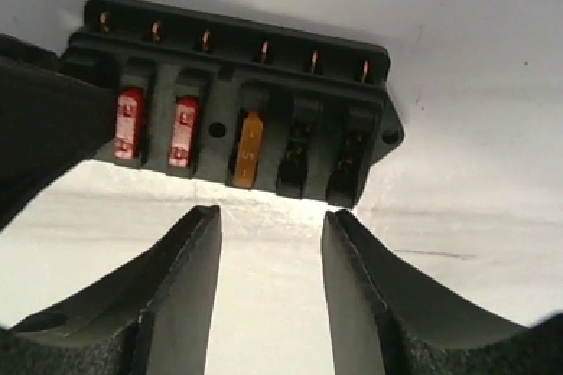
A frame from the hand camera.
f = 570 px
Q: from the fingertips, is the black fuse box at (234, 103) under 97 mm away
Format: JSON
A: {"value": true}
